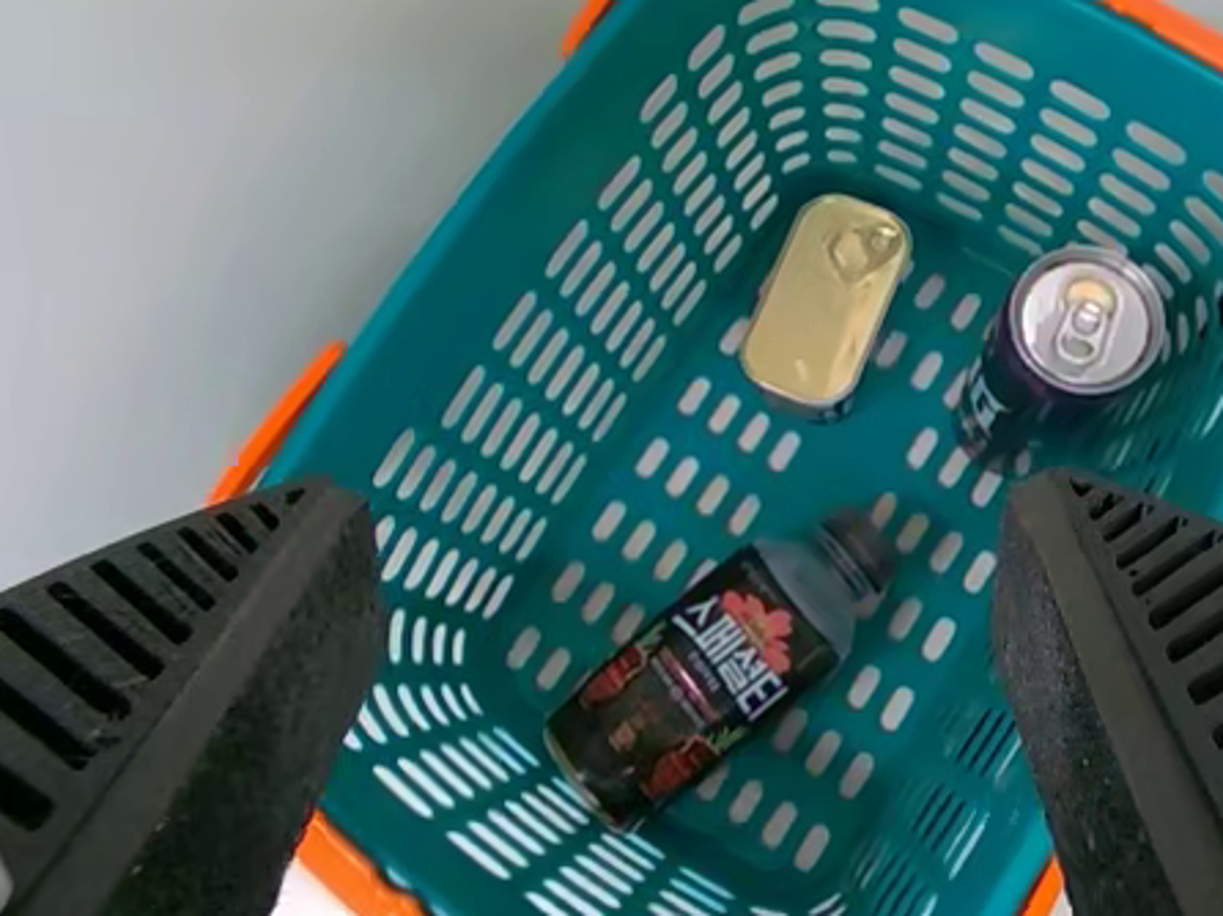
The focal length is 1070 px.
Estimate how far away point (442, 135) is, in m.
0.467
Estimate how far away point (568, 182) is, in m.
0.386
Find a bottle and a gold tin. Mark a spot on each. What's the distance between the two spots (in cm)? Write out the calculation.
Bottle: pixel (711, 673), depth ≈ 43.5 cm
Gold tin: pixel (829, 305), depth ≈ 49.2 cm
Difference across the image ≈ 16.3 cm
Depth difference = 49.2 - 43.5 = 5.7 cm
Total distance = sqrt(difference across the image^2 + depth difference^2) = sqrt(16.3^2 + 5.7^2) = 17.3 cm
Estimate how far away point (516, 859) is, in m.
0.374
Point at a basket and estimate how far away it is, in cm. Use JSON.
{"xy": [478, 218], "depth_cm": 34.9}
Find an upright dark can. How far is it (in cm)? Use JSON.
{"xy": [1090, 327], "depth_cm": 37.8}
